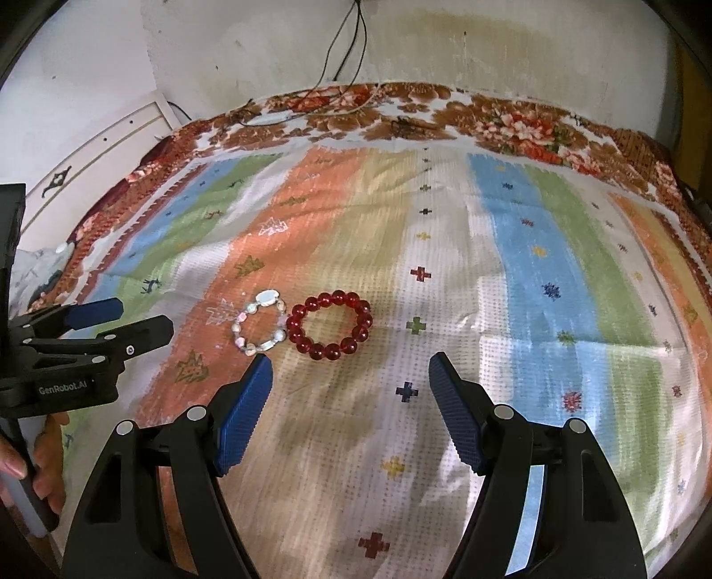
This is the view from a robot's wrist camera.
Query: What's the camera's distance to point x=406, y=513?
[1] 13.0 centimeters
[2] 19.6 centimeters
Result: 1
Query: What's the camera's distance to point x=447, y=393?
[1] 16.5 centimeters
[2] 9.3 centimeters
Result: 2
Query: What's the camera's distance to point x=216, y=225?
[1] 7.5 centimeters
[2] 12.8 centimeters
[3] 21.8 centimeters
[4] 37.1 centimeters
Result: 4
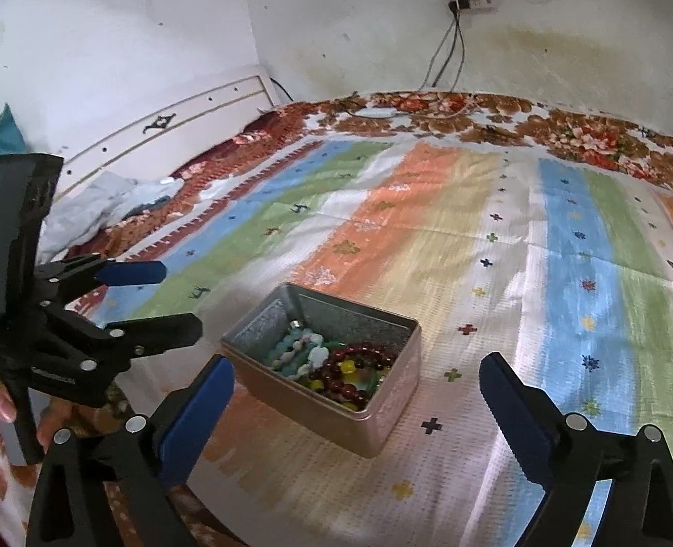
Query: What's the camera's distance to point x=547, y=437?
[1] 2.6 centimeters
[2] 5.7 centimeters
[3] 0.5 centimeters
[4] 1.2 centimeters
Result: 2
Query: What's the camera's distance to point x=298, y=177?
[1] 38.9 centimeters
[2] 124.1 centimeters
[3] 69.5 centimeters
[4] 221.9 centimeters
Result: 3
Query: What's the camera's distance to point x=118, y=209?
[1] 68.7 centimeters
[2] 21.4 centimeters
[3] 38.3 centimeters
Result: 1
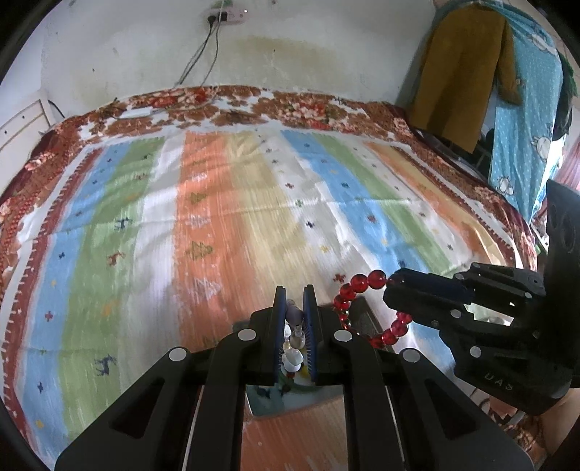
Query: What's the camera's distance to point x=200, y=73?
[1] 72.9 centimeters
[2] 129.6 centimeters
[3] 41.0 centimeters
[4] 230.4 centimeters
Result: 1
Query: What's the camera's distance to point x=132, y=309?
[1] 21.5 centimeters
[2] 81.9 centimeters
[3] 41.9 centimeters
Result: 1
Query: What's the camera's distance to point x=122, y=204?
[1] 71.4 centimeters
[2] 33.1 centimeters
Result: 2
